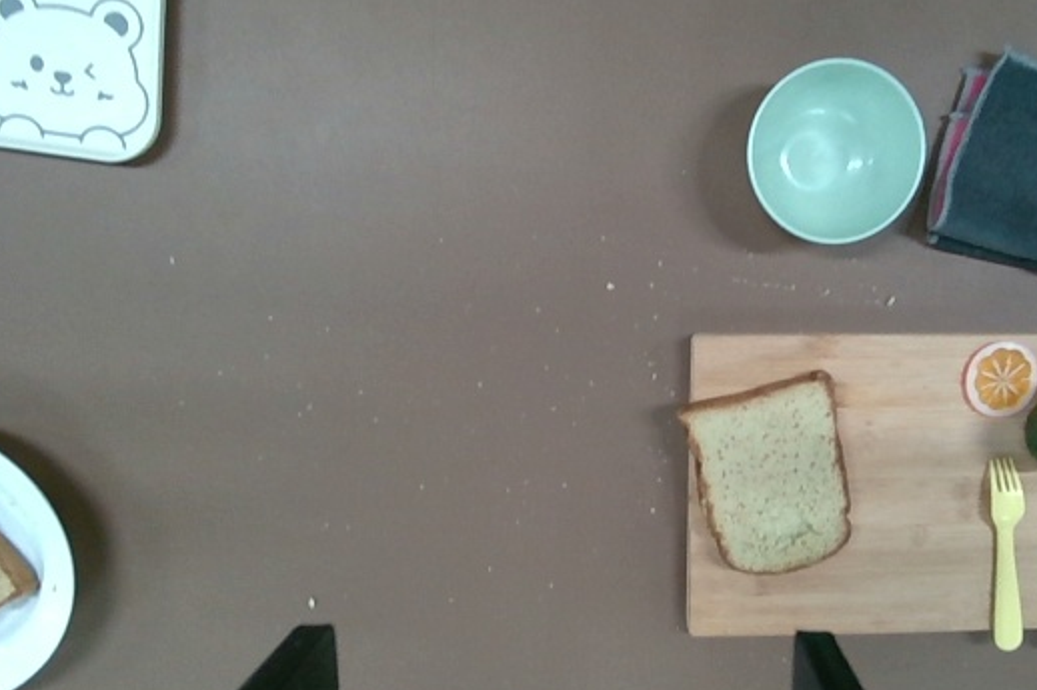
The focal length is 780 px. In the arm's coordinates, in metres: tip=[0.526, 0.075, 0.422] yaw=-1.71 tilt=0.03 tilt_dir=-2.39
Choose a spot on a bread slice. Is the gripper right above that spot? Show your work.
Bread slice: pixel (763, 443)
Where the gripper would land: (591, 372)
Offset right in the image ≈ 0.124 m
Offset up in the image ≈ -0.049 m
Image right, in the arm's axes = (cos(yaw), sin(yaw)) = (cos(-1.71), sin(-1.71)) = (-0.139, -0.990)
Image up, in the arm's axes = (-sin(yaw), cos(yaw)) = (0.990, -0.139)
Move = offset right × image right + offset up × image up = 0.124 × (-0.139, -0.990) + (-0.049) × (0.990, -0.139) = (-0.066, -0.116) m
Target = tip + move = (0.526, 0.075) + (-0.066, -0.116) = (0.460, -0.041) m
Distance to move = √((-0.066)² + (-0.116)²) = 0.133 m
Lined up (within 0.02 m)? 0.133 ≥ 0.02, so no
